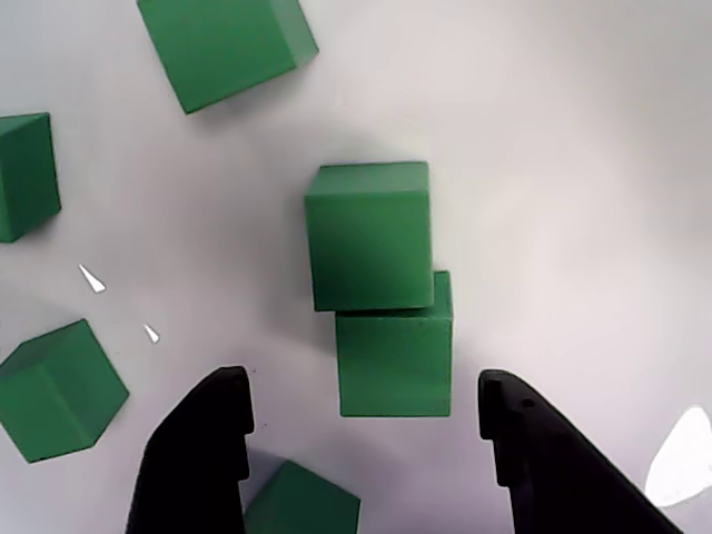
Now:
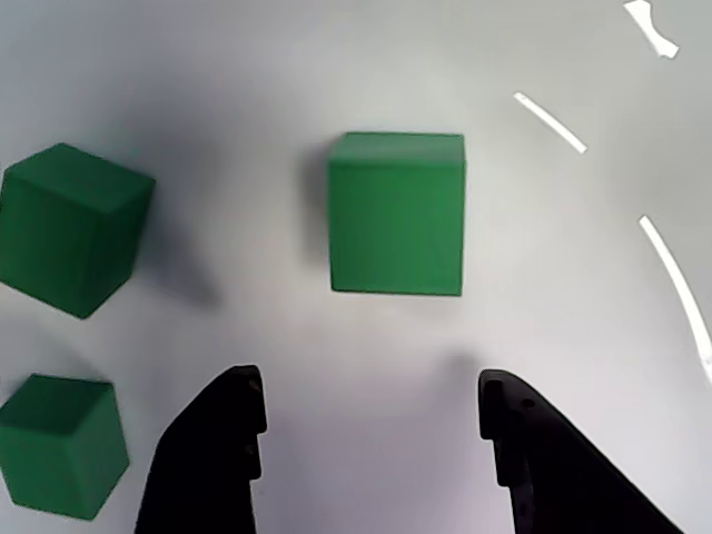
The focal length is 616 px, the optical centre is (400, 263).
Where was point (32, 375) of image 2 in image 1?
[23, 343]
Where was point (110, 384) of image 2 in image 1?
[84, 319]
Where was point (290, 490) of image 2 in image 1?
[286, 366]
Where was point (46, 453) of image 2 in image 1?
[29, 391]
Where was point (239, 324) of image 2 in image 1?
[168, 199]
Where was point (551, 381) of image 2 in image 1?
[484, 134]
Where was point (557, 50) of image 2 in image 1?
out of view
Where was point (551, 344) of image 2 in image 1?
[461, 93]
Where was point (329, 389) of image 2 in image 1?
[269, 230]
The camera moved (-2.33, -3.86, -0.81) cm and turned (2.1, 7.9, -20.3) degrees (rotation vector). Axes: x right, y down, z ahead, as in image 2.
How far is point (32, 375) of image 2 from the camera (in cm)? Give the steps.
Same point in image 1: (23, 343)
Lens distortion: too large to triangulate
Depth: about 11.5 cm
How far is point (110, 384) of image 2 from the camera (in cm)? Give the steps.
Same point in image 1: (84, 319)
Lens distortion: too large to triangulate
Depth: about 12.0 cm
